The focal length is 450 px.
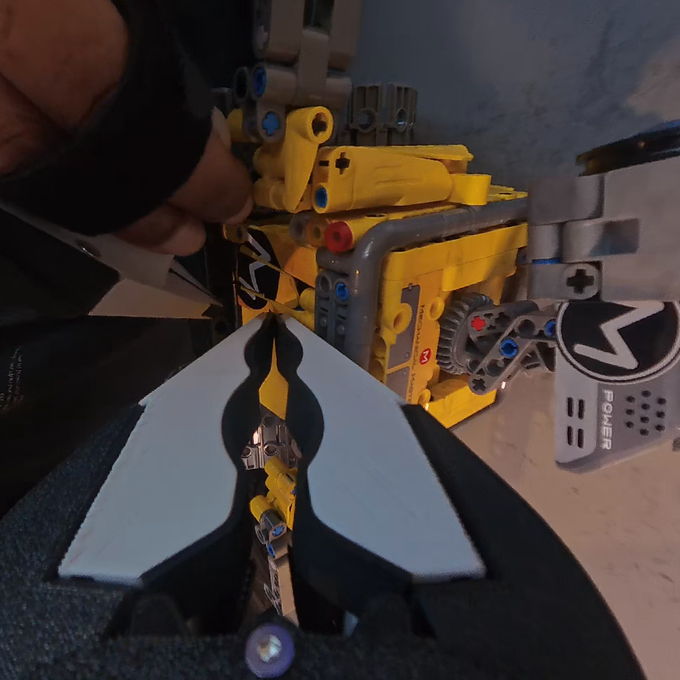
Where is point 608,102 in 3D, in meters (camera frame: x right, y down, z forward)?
(0.083, -0.075, 0.162)

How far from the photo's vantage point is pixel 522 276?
0.168m

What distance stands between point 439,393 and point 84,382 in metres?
0.207

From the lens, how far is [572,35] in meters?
0.164

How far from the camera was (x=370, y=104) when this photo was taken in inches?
5.71

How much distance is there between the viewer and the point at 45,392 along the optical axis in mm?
227

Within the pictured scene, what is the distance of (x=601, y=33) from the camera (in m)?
0.159

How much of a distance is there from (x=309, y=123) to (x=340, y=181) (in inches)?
0.59

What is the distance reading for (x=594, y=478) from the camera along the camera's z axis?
19.6 centimetres

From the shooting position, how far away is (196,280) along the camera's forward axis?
0.520 feet

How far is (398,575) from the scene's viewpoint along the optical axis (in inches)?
2.51

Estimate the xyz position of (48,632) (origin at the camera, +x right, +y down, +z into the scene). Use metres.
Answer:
(-0.037, 0.037, 0.050)

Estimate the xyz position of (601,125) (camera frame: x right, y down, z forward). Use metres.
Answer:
(0.083, -0.070, 0.165)

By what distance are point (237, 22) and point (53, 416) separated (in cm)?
26.5

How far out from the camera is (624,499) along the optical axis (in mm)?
190
